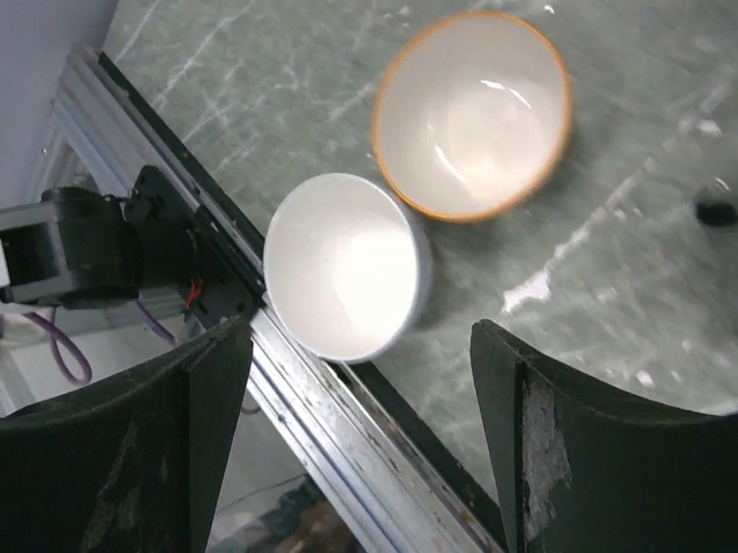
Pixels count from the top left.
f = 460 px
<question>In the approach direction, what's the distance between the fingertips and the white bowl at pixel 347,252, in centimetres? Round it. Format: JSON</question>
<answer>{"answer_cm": 13}</answer>
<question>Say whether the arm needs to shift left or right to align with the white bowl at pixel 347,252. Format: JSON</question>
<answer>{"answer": "left"}</answer>
